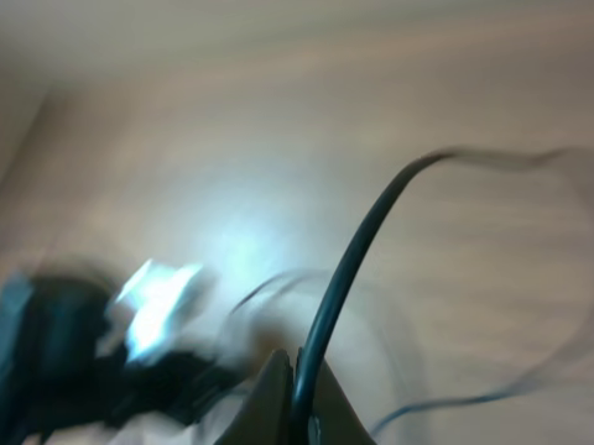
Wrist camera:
Query: From where the camera stands, is the point at (585, 396) or the point at (347, 391) closer?
Result: The point at (585, 396).
Query: I need to know if the point at (254, 284) is closer than 40 inches to the camera.
Result: Yep.
Query: Say how far the point at (583, 349) is from the point at (585, 396). I need it in inches.
Result: 1.3 inches.
Query: Looking at this photo, what's the depth of the point at (285, 53)? I need it in inches.
Result: 22.3 inches.
Query: What distance separates the point at (506, 62) from the camera? I need it in inches.
Result: 16.3 inches.
Query: What distance is the point at (583, 349) from the camera at? I need it in inches.
Result: 11.9 inches.
Query: Checking: how far is the point at (14, 338) from my camera right now? I need it in inches.
Result: 9.3 inches.
